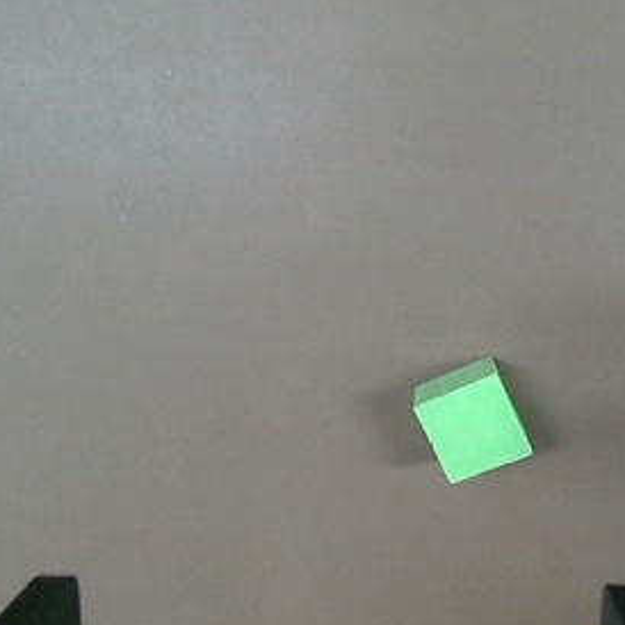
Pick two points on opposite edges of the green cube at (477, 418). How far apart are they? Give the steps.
True size ≈ 6.2 cm
Edges: (428, 441), (514, 403)
Size in pixels = sqrt((514 - 428)^2 + (441 - 403)^2) = 94 px
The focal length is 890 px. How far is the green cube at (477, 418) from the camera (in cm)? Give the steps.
Depth = focal length * true size / size in pixels = 890 * 6.2 / 94 = 58.7 cm
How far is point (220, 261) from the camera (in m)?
0.63
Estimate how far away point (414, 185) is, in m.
0.62
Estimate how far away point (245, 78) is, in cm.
61.4
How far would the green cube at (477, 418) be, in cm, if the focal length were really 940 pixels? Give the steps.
Depth = focal length * true size / size in pixels = 940 * 6.2 / 94 = 62.0 cm
